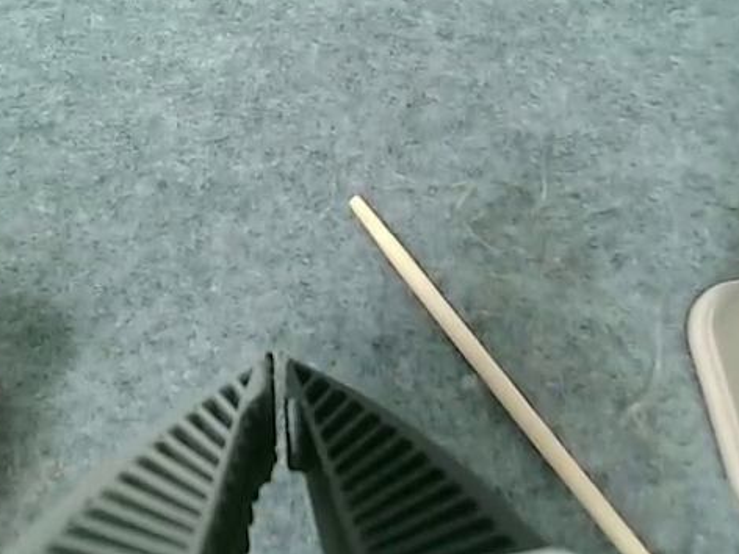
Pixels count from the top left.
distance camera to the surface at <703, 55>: 222 mm
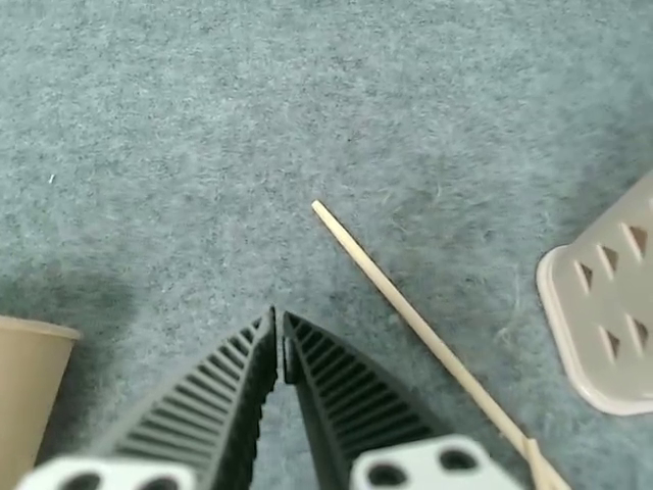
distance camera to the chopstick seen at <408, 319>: 183 mm
